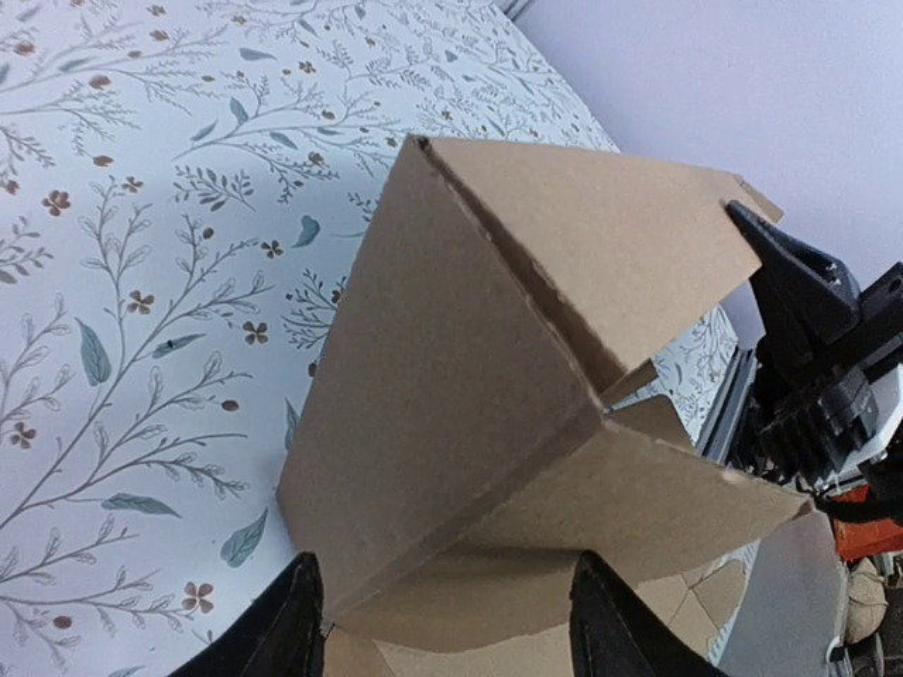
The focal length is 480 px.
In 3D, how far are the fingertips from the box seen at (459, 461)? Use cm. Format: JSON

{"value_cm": 3.1}

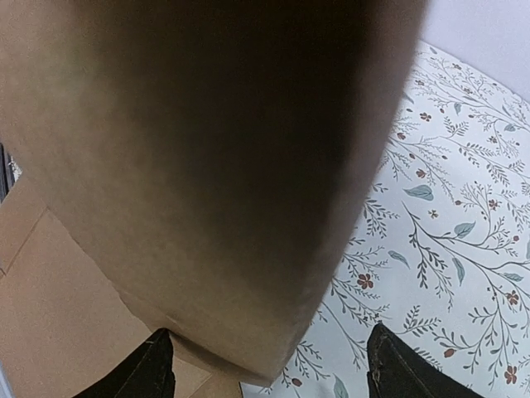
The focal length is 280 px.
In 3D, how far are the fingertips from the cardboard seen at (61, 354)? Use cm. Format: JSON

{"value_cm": 24.8}

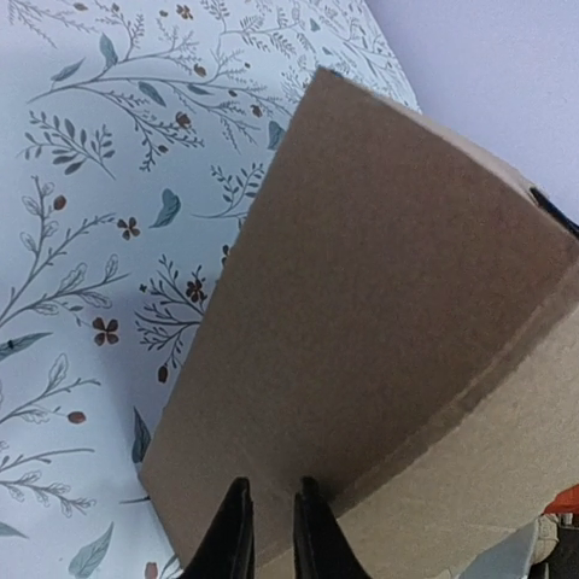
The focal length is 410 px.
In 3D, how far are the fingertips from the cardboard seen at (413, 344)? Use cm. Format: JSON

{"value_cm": 5.3}

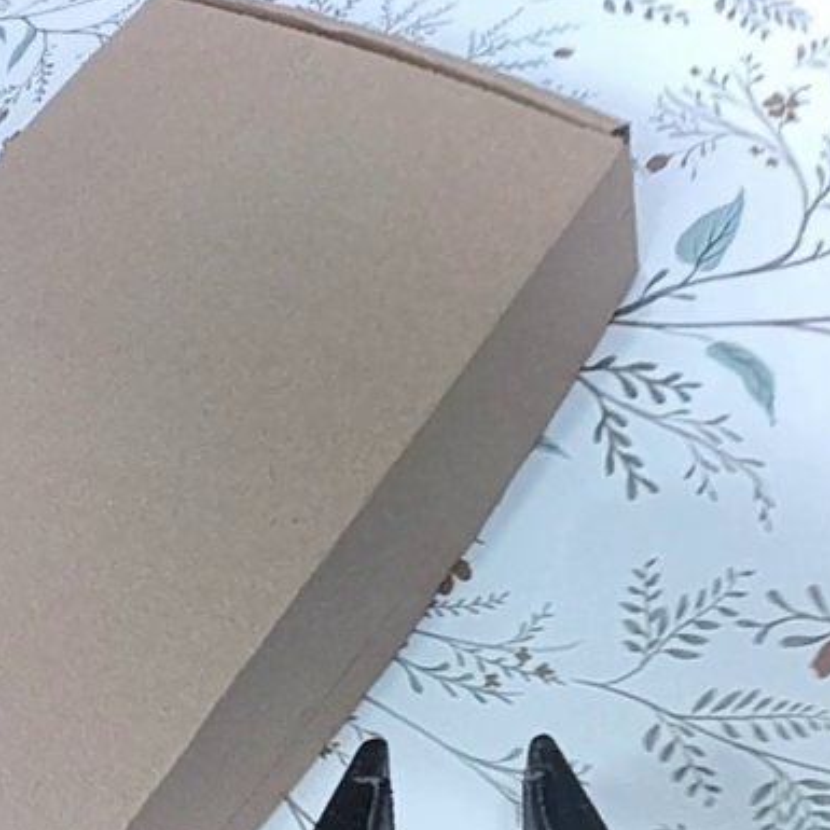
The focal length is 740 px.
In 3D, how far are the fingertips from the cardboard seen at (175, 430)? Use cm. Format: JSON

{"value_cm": 9.1}

